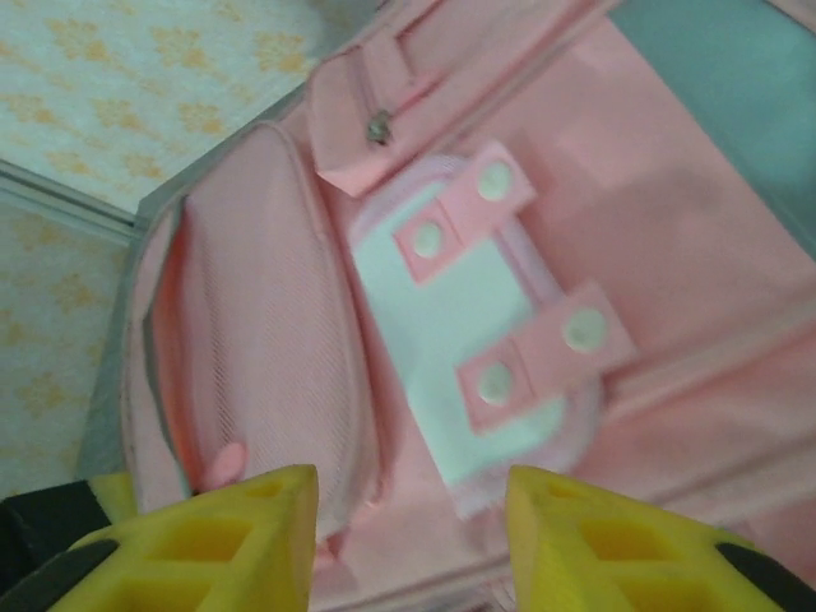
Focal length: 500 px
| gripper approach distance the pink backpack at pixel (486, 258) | 88mm. |
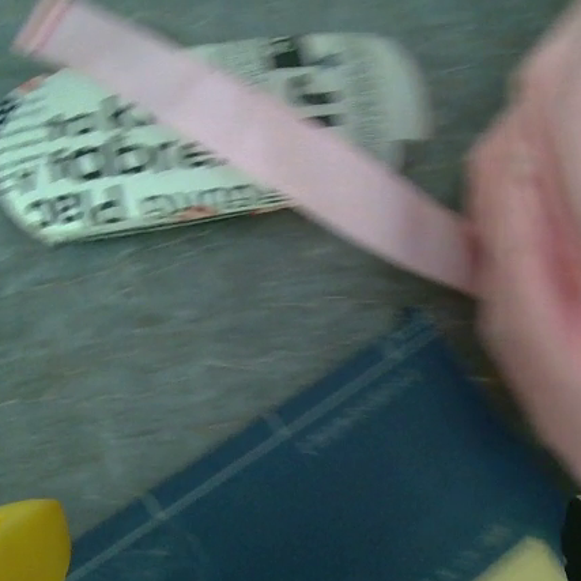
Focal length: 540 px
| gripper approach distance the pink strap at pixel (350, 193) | 121mm. |
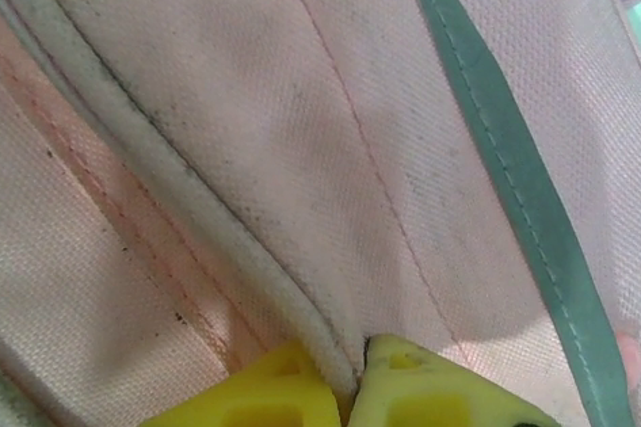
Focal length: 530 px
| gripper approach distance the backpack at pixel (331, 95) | 16mm. |
